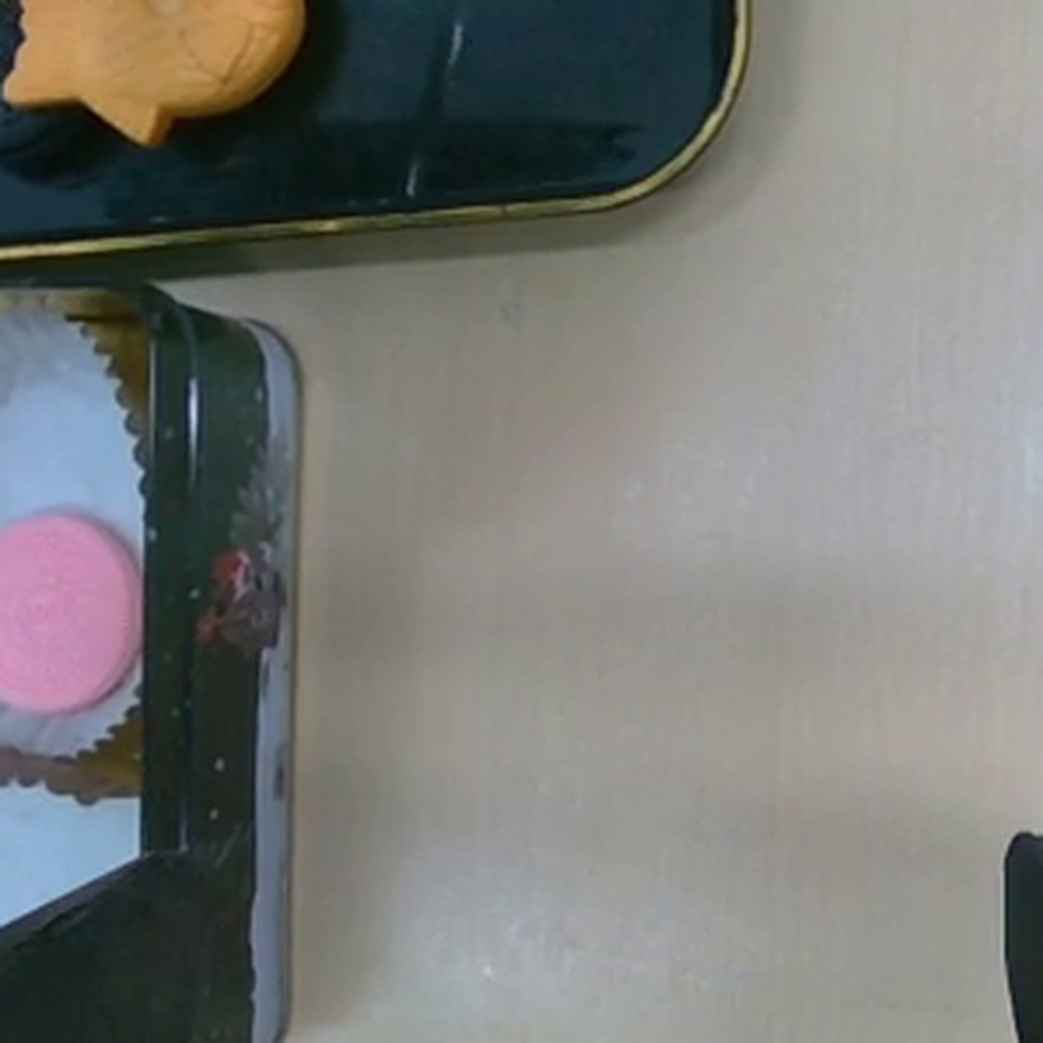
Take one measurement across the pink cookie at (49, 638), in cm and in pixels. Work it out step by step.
True size ≈ 4.3 cm
Opposite edges: (49, 516), (49, 712)
Apparent size = 712 - 516 = 196 px
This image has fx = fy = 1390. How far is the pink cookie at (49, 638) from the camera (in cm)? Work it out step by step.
Depth = focal length × true size / apparent size = 1390 × 4.3 / 196 = 30.5 cm
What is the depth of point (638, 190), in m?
0.26
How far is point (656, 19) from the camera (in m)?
0.28
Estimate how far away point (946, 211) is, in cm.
26.9
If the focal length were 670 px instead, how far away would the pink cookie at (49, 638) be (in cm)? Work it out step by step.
Depth = focal length × true size / apparent size = 670 × 4.3 / 196 = 14.7 cm
